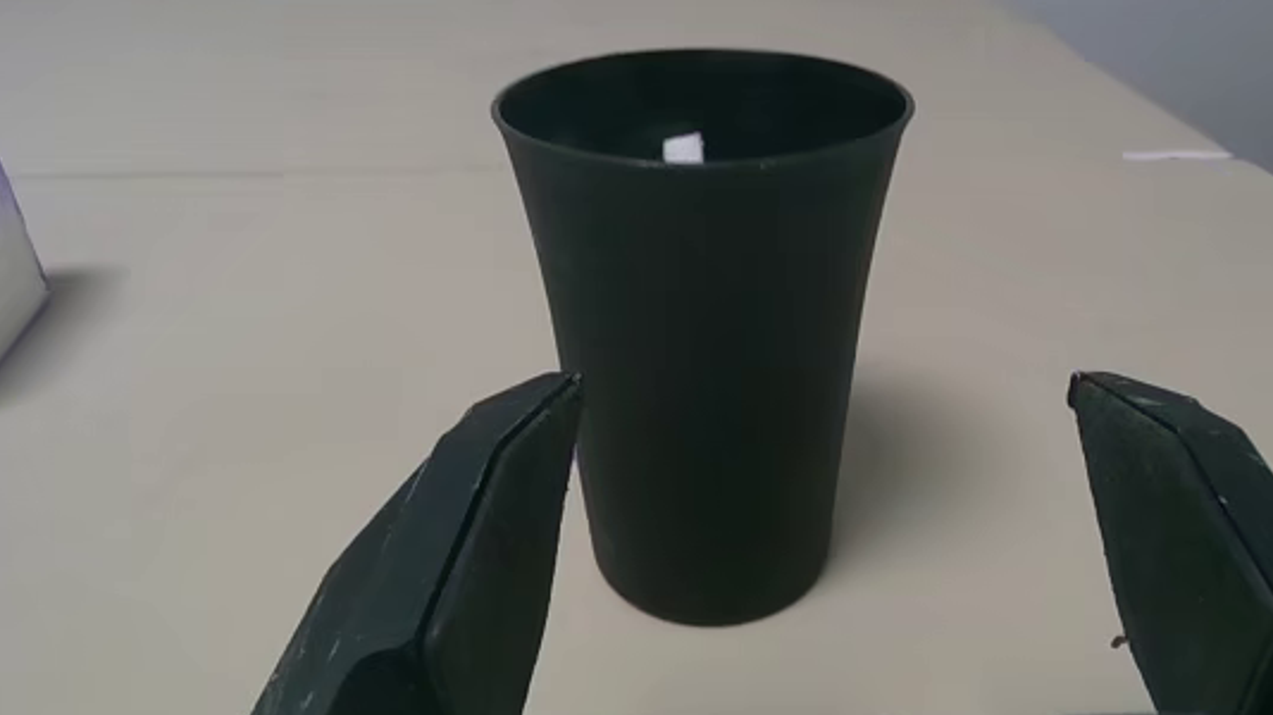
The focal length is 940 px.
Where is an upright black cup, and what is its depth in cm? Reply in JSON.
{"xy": [699, 332], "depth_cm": 17.7}
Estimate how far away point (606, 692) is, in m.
0.204
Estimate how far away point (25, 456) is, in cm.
27.5
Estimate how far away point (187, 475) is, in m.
0.267
